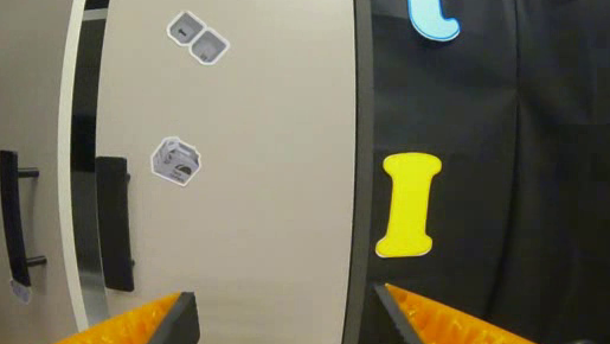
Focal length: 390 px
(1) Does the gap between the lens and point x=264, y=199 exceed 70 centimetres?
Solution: No.
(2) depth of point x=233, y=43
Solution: Approximately 32.4 centimetres.
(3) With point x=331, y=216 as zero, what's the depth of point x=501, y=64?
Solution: Approximately 62.2 centimetres.
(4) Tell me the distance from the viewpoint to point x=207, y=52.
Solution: Approximately 32.2 centimetres.
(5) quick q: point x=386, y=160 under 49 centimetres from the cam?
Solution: No.
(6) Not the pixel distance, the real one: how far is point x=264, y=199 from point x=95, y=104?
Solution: Approximately 19.4 centimetres.
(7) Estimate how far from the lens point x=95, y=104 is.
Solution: Approximately 32.3 centimetres.
